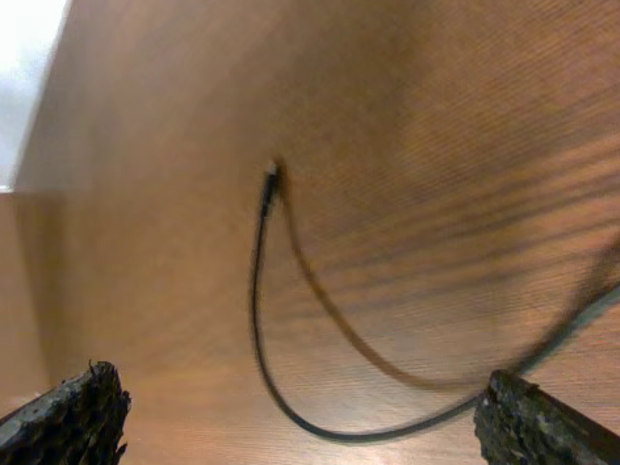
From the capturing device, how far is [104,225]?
478 millimetres

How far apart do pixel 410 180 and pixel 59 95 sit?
55.0cm

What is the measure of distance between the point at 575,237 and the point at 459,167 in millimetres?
49

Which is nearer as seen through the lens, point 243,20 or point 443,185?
point 443,185

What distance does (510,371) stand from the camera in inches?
6.46

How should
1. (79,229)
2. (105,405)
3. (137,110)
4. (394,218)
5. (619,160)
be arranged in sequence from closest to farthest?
1. (105,405)
2. (619,160)
3. (394,218)
4. (137,110)
5. (79,229)

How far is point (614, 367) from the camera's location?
0.14 meters

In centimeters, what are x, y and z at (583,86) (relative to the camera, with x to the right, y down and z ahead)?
(8.9, -4.8, 13.8)

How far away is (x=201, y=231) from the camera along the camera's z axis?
1.058ft

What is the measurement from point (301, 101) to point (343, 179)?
5.2 centimetres

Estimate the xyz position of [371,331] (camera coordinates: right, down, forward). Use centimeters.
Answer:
(3.0, 4.9, 21.2)

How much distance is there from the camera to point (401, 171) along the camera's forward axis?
0.19 metres

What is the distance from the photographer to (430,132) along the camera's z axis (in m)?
0.18

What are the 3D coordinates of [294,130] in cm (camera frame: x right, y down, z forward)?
(-0.8, -5.7, 23.8)

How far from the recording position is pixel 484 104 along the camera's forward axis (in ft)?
0.53

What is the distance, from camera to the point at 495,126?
0.524 feet

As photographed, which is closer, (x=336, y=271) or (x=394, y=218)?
(x=394, y=218)

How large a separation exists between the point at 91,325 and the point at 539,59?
1.876 ft

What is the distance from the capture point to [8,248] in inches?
32.95

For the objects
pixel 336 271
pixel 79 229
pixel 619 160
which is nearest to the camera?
pixel 619 160

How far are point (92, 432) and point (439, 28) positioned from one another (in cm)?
17.8

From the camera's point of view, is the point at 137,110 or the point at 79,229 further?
the point at 79,229

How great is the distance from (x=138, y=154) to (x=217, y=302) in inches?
6.84
